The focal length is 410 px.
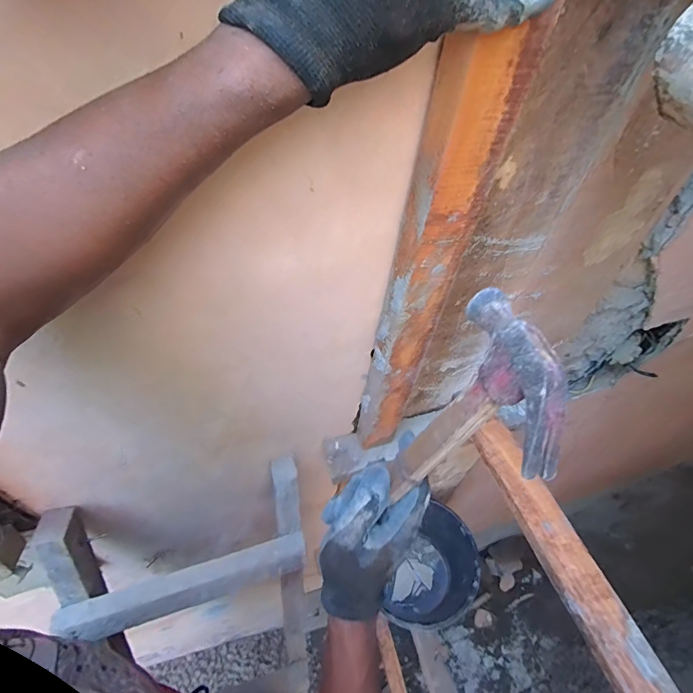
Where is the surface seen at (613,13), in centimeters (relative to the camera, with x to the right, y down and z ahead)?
(20.4, -25.4, 31.1)

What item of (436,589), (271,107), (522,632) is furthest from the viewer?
(522,632)

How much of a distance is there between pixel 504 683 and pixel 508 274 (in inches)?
101.18

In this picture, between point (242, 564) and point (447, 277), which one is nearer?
point (447, 277)

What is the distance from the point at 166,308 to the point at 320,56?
236 mm

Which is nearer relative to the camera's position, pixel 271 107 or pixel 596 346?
pixel 271 107

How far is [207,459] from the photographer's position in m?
0.587

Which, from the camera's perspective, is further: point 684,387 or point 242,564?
point 684,387

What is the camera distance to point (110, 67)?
231 mm

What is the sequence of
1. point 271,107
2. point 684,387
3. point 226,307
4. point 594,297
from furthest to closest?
point 684,387 > point 594,297 > point 226,307 > point 271,107

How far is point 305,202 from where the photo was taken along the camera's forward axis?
330 millimetres

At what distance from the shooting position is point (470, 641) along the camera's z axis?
225.1cm

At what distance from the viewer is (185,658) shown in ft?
5.907

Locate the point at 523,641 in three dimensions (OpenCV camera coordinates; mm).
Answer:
(981, 1636, 2256)

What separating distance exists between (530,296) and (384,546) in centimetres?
39.7

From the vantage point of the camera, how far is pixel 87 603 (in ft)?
1.916

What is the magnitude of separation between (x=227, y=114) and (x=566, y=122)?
0.323 metres

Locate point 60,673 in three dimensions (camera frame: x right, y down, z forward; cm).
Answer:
(-18.9, 21.6, 27.0)

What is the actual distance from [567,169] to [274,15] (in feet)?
1.144

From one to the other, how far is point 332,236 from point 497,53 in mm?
173

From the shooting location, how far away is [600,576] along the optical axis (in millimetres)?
496

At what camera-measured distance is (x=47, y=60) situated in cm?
22.2

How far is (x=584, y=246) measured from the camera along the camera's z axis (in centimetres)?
52.3
